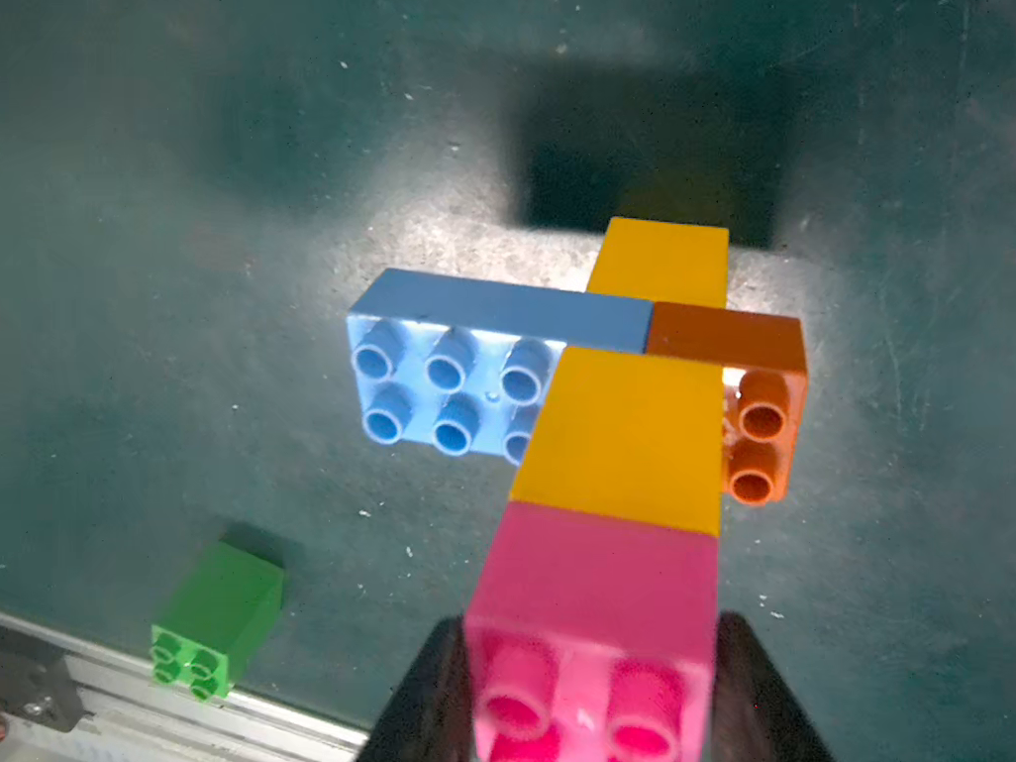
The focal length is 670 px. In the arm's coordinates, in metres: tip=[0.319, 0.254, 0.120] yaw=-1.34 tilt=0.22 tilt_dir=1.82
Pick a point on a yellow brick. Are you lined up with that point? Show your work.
Yellow brick: pixel (620, 439)
Where the gripper would land: (573, 662)
Error right in the picture ≈ 0.001 m
Error up in the picture ≈ 0.015 m
Picture right, in the arm's axes = (cos(yaw), sin(yaw)) = (cos(-1.34), sin(-1.34)) = (0.229, -0.973)
Picture up, in the arm's axes = (-sin(yaw), cos(yaw)) = (0.973, 0.229)
Move = error right * picture right + error up * picture up = 0.001 * (0.229, -0.973) + 0.015 * (0.973, 0.229) = (0.015, 0.002) m
Target = tip + move = (0.319, 0.254) + (0.015, 0.002) = (0.334, 0.256) m
Length of the move = sqrt(0.015^2 + 0.002^2) = 0.015 m
Lined up (within 0.02 m)? 0.015 < 0.02, so yes
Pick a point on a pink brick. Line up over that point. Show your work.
Pink brick: pixel (584, 684)
Where the gripper would land: (573, 662)
Error right in the picture ≈ 0.002 m
Error up in the picture ≈ 0.005 m (as if seen from straight overhead; perspective puts the point's pixel below the landing spot)
Picture right, in the arm's axes = (cos(yaw), sin(yaw)) = (cos(-1.34), sin(-1.34)) = (0.229, -0.973)
Picture up, in the arm's axes = (-sin(yaw), cos(yaw)) = (0.973, 0.229)
Move = error right * picture right + error up * picture up = 0.002 * (0.229, -0.973) + 0.005 * (0.973, 0.229) = (0.005, -0.001) m
Target = tip + move = (0.319, 0.254) + (0.005, -0.001) = (0.324, 0.253) m
Length of the move = sqrt(0.005^2 + (-0.001)^2) = 0.005 m
Lined up before moving (within 0.02 m)? 0.005 < 0.02, so yes
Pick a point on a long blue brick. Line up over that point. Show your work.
Long blue brick: pixel (455, 375)
Where the gripper would land: (573, 662)
Error right in the picture ≈ -0.037 m
Error up in the picture ≈ 0.007 m
Picture right, in the arm's axes = (cos(yaw), sin(yaw)) = (cos(-1.34), sin(-1.34)) = (0.229, -0.973)
Picture up, in the arm's axes = (-sin(yaw), cos(yaw)) = (0.973, 0.229)
Move = error right * picture right + error up * picture up = -0.037 * (0.229, -0.973) + 0.007 * (0.973, 0.229) = (-0.002, 0.038) m
Target = tip + move = (0.319, 0.254) + (-0.002, 0.038) = (0.317, 0.292) m
Length of the move = sqrt((-0.002)^2 + 0.038^2) = 0.038 m
Lined up before moving (within 0.02 m)? 0.038 >= 0.02, so no
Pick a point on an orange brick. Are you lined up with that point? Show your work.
Orange brick: pixel (762, 407)
Where the gripper would land: (573, 662)
Error right in the picture ≈ 0.027 m
Error up in the picture ≈ 0.008 m
Picture right, in the arm's axes = (cos(yaw), sin(yaw)) = (cos(-1.34), sin(-1.34)) = (0.229, -0.973)
Picture up, in the arm's axes = (-sin(yaw), cos(yaw)) = (0.973, 0.229)
Move = error right * picture right + error up * picture up = 0.027 * (0.229, -0.973) + 0.008 * (0.973, 0.229) = (0.014, -0.024) m
Target = tip + move = (0.319, 0.254) + (0.014, -0.024) = (0.333, 0.230) m
Length of the move = sqrt(0.014^2 + (-0.024)^2) = 0.028 m
Lined up (within 0.02 m)? 0.028 >= 0.02, so no
